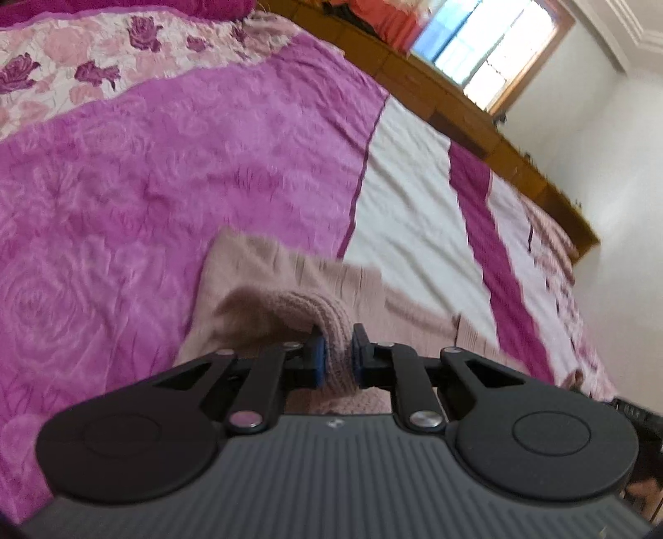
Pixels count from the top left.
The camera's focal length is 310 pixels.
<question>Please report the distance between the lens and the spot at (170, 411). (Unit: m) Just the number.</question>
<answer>0.056</answer>
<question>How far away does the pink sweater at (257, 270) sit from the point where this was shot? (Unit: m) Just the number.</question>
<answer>0.257</answer>
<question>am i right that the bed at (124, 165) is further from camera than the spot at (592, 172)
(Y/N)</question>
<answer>N</answer>
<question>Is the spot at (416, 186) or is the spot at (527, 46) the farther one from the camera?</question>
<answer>spot at (527, 46)</answer>
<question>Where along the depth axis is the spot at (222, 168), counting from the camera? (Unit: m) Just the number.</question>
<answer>0.335</answer>
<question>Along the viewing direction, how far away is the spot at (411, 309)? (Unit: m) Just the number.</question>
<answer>0.359</answer>
